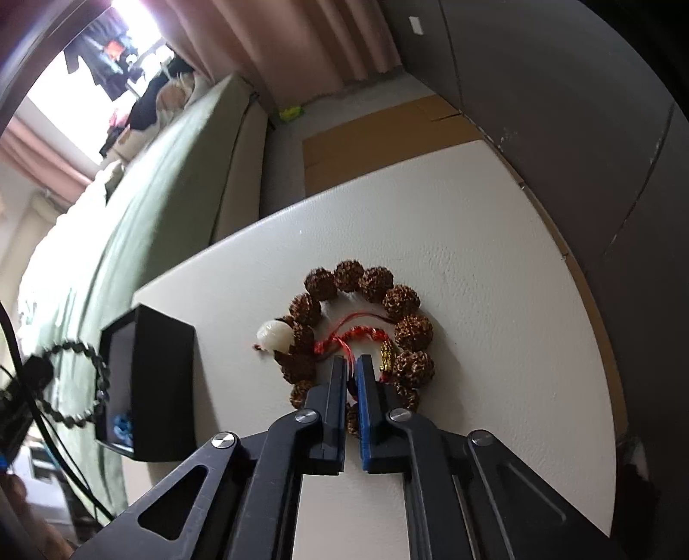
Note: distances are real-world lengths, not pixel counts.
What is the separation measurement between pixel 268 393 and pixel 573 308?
179 millimetres

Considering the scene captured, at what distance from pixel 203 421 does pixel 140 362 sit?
0.210ft

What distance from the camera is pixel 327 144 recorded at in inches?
38.12

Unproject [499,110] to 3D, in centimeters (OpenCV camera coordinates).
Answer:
(42.3, -52.2, 51.5)

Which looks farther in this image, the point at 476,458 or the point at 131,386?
the point at 131,386

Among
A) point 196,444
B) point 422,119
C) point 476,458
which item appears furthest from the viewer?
point 422,119

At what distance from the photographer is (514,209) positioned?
0.427 feet

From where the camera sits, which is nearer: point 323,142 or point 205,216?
point 205,216

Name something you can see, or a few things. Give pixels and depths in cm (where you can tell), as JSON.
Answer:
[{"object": "table", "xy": [495, 302], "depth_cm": 11.9}, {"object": "seed-bead bracelet", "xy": [366, 328]}]

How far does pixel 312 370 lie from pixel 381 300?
0.052m

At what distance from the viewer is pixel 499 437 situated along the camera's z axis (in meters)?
0.095

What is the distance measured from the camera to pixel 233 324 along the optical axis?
182mm

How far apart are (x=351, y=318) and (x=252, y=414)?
0.088 metres

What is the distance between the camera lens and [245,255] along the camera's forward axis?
20.5 cm

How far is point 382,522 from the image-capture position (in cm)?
9.7

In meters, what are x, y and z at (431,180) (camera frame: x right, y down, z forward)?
(0.056, -0.079, 0.161)

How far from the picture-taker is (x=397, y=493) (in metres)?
0.102

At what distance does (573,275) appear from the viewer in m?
0.454
